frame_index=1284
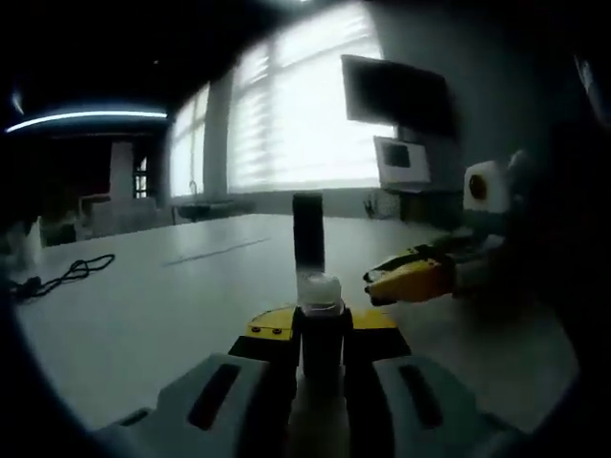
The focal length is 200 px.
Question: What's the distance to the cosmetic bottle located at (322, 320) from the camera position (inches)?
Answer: 3.8

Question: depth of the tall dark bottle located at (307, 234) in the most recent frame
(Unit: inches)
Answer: 8.4

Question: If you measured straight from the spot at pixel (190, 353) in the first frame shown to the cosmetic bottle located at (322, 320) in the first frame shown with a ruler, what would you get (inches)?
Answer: 5.8

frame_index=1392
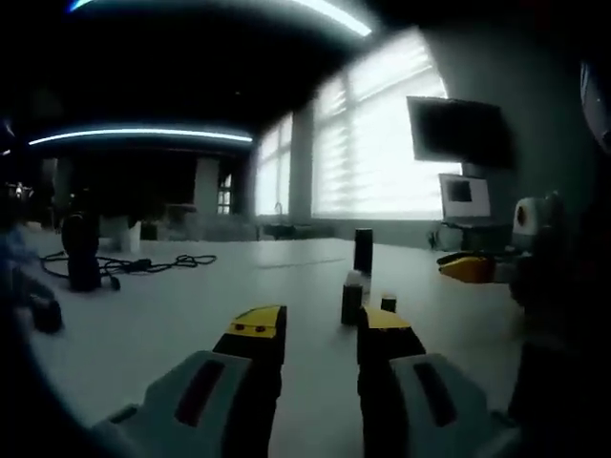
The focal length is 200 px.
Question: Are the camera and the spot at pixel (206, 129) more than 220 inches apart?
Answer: nope

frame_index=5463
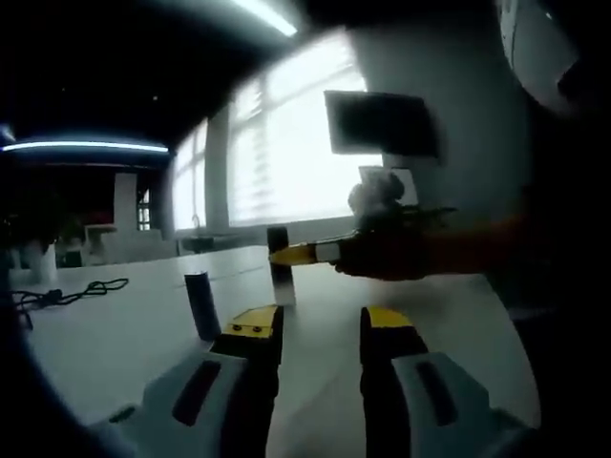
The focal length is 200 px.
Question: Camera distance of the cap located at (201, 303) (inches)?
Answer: 7.2

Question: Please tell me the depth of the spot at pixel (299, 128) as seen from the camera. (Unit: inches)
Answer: 64.9

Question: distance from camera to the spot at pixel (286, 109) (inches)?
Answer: 68.3

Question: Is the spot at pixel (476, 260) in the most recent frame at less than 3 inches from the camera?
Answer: nope

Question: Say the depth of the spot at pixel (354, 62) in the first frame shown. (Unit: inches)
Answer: 29.0

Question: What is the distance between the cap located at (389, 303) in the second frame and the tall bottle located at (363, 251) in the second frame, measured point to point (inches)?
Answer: 4.5

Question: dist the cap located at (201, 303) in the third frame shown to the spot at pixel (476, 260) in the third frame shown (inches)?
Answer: 13.4

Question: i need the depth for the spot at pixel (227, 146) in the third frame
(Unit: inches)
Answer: 91.3

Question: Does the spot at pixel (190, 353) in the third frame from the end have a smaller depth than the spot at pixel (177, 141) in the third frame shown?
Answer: yep

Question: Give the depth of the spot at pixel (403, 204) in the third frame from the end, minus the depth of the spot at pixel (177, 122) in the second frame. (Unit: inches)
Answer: -65.3

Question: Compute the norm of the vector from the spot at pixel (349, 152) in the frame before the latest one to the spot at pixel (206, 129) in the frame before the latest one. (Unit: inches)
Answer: 114.6

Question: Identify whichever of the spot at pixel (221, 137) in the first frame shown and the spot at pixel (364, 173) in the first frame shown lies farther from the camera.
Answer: spot at pixel (221, 137) in the first frame shown

